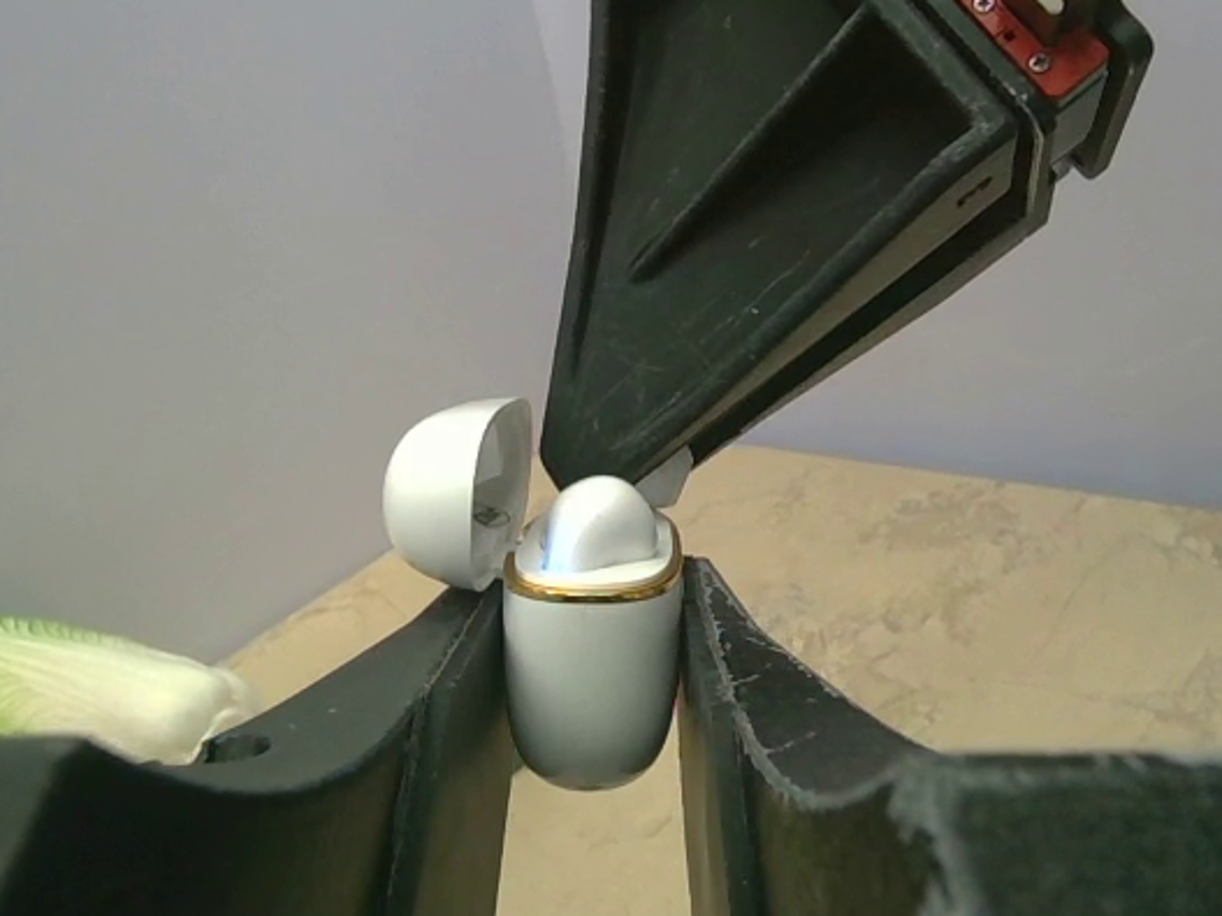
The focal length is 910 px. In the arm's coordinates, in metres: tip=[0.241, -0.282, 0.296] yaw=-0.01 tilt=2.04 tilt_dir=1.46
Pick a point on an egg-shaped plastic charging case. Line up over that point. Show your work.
Egg-shaped plastic charging case: pixel (592, 573)
Spot straight below the gripper: (600, 585)
Gap right in the image ≈ 0.005 m
Gap up in the image ≈ -0.036 m
Image right, in the arm's axes = (cos(yaw), sin(yaw)) = (cos(-0.01), sin(-0.01)) = (1.000, -0.010)
Image up, in the arm's axes = (-sin(yaw), cos(yaw)) = (0.010, 1.000)
Move = gap right * image right + gap up * image up = 0.005 * (1.000, -0.010) + (-0.036) * (0.010, 1.000) = (0.005, -0.036) m
Target = tip + move = (0.241, -0.282) + (0.005, -0.036) = (0.246, -0.318) m
Distance to move = sqrt(0.005^2 + (-0.036)^2) = 0.036 m
Already lined up (within 0.02 m)? 0.036 >= 0.02, so no
